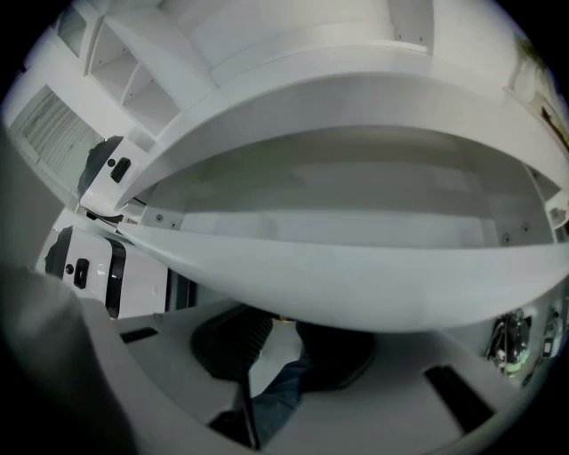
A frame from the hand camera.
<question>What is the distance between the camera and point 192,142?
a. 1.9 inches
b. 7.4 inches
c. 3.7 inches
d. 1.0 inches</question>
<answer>a</answer>
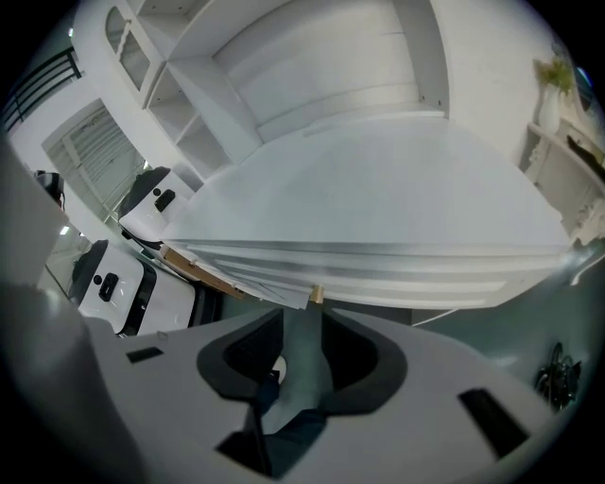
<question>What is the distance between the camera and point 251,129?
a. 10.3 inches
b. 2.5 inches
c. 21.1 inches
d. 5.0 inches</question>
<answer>c</answer>
